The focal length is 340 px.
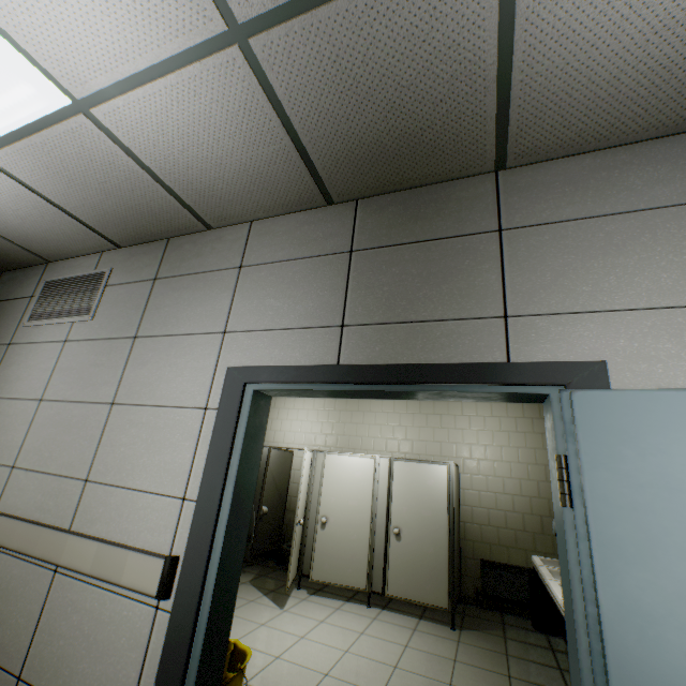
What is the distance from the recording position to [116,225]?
2689mm

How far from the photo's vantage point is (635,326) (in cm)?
138

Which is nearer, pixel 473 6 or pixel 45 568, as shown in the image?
pixel 473 6

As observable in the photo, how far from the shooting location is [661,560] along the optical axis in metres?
1.04

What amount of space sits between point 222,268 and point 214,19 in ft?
4.44

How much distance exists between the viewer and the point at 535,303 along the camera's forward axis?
156 cm

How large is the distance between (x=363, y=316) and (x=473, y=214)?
0.80 metres

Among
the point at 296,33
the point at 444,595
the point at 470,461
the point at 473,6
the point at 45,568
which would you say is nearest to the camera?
the point at 473,6

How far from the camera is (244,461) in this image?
1.86m

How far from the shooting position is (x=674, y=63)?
1338mm

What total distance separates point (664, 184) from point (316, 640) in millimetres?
4671

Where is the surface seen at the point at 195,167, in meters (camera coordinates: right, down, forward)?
(-0.89, -1.06, 2.07)

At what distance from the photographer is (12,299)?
3.40m

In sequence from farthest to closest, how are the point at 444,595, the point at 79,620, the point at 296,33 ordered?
the point at 444,595 > the point at 79,620 > the point at 296,33

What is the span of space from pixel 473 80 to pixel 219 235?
1.88 m

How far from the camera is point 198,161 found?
6.63 ft

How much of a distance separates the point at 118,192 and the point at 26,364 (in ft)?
5.75

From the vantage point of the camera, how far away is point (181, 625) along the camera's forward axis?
1588 mm

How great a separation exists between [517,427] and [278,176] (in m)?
5.60

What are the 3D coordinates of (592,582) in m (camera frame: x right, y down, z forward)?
(0.82, 0.79, 1.13)

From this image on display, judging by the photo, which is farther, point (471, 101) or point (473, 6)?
point (471, 101)

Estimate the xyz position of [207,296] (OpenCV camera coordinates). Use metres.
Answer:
(-0.94, -0.32, 2.38)

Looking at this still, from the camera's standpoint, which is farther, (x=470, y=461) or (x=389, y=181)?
(x=470, y=461)
